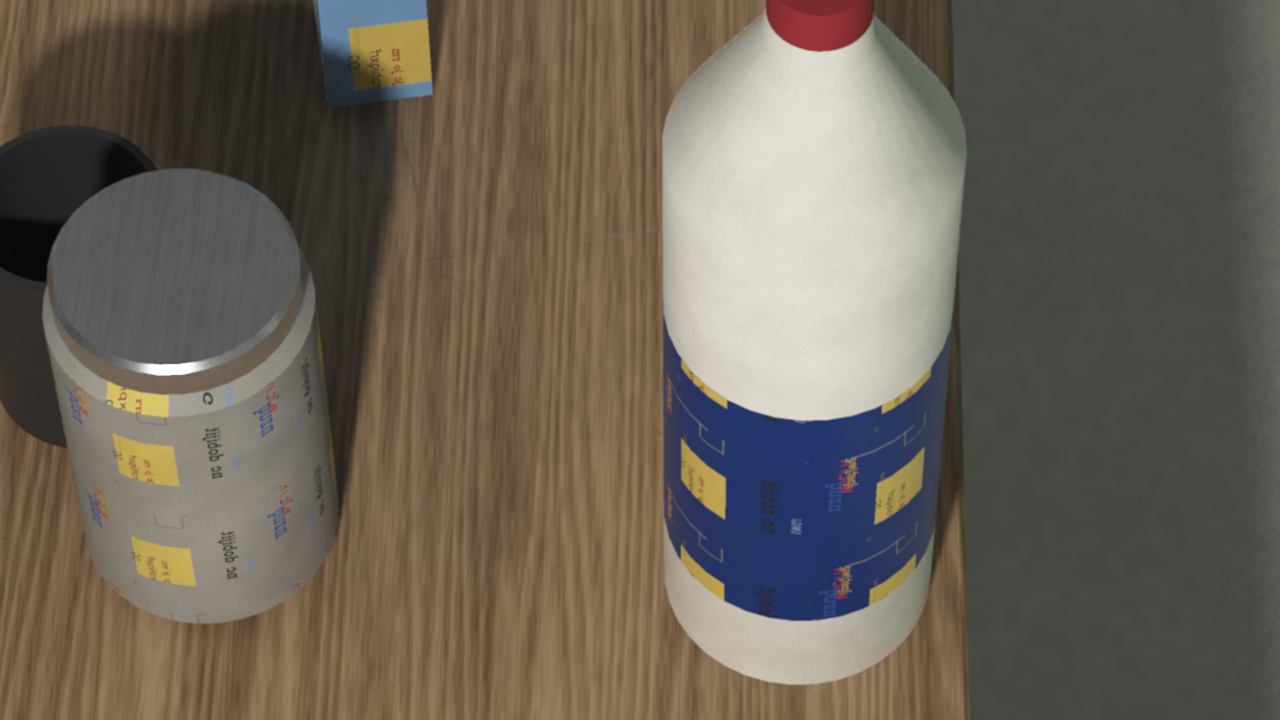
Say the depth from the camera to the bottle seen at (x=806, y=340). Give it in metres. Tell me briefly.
About 1.34 metres.

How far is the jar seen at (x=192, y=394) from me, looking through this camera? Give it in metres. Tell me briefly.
Close to 1.41 metres.

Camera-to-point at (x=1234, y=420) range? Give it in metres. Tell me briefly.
It's about 2.48 metres away.

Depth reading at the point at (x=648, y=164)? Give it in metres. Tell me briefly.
Looks like 1.63 metres.

